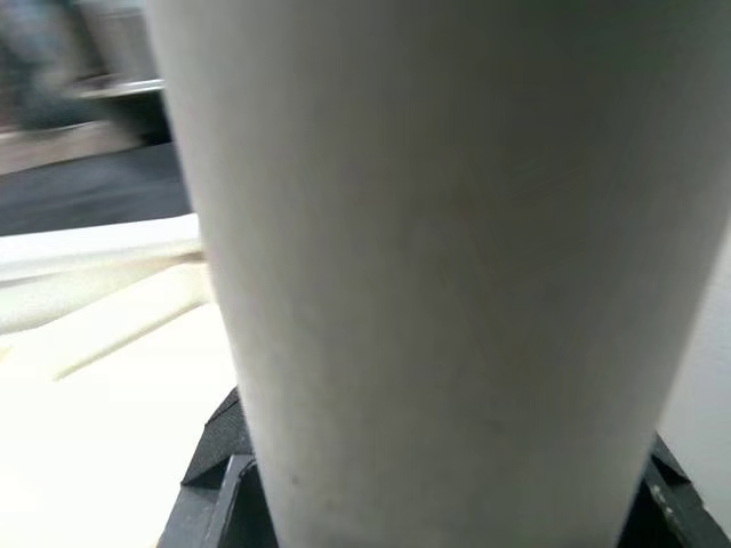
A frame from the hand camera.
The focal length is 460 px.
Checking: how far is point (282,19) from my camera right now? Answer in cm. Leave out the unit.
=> 3.8
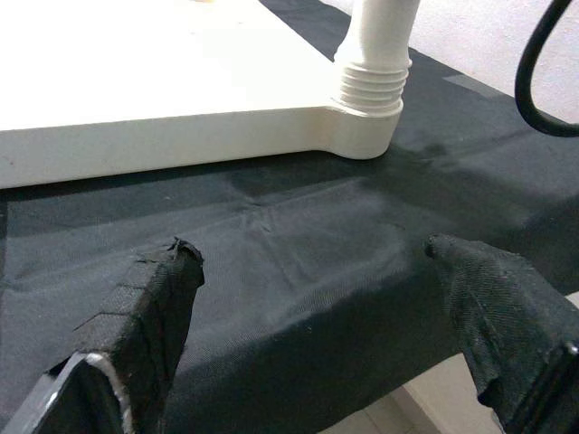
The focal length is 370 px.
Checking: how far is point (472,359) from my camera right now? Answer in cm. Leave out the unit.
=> 7.9
